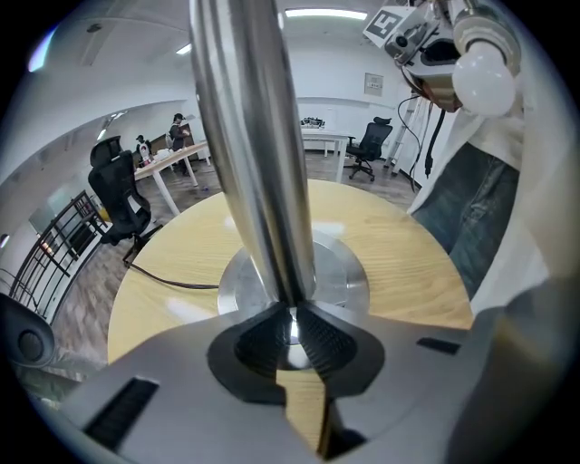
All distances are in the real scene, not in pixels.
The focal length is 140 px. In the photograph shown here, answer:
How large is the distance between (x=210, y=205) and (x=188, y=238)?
0.119 meters

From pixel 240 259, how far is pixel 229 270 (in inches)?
0.80

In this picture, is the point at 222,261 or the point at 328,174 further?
the point at 328,174

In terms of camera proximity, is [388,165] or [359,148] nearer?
[359,148]

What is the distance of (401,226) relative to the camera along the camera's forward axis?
241mm

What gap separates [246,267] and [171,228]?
257mm

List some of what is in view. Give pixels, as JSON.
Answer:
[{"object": "lamp pole", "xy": [254, 136]}]

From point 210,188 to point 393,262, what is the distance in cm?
269.6

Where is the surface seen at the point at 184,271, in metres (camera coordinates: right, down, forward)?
(-0.176, 0.062, 0.185)

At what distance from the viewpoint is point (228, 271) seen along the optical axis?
16.2 cm

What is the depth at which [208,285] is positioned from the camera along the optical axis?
0.168 metres

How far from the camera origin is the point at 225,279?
153mm

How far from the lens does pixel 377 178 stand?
7.437 feet

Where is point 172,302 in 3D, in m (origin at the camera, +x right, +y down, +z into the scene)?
(-0.172, 0.099, 0.146)

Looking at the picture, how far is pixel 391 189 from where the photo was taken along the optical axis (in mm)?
1969

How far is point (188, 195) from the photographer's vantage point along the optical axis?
2.047 m

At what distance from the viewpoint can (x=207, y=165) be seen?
10.971 feet

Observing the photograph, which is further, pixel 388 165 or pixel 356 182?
pixel 388 165
